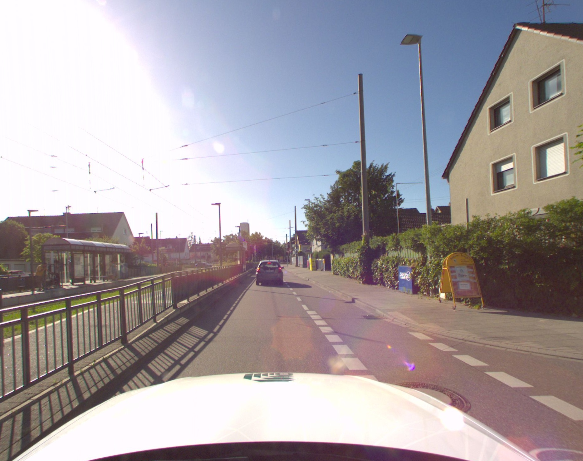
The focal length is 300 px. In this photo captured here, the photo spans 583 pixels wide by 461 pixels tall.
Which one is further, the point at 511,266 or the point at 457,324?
the point at 511,266

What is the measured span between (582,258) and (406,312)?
148 inches

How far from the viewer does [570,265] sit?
7279 millimetres

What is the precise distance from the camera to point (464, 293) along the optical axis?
8276 mm

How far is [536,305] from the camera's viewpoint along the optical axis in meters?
7.65

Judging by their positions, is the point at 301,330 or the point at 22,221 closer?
the point at 301,330

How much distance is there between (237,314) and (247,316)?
417 millimetres

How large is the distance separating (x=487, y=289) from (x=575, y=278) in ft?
5.48

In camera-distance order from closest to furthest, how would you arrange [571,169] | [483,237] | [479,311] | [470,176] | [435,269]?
[479,311] → [483,237] → [435,269] → [571,169] → [470,176]

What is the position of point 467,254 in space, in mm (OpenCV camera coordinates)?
(4775, 679, 8784)

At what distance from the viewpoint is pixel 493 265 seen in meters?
8.34

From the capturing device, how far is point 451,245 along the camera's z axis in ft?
30.4

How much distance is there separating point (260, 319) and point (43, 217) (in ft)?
222

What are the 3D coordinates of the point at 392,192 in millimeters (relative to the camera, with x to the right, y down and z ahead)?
(7356, -2715, 23783)

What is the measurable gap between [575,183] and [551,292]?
21.4 feet

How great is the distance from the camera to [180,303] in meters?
8.57

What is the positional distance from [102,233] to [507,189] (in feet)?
190

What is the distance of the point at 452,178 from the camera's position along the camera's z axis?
17949 millimetres

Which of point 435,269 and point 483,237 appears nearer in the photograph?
point 483,237

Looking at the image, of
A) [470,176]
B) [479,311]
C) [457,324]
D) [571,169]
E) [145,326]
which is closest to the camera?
[145,326]

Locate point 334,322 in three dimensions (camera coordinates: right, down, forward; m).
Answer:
(0.97, 2.16, 7.13)

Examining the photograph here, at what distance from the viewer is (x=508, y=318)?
23.1ft

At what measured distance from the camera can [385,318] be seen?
761 cm
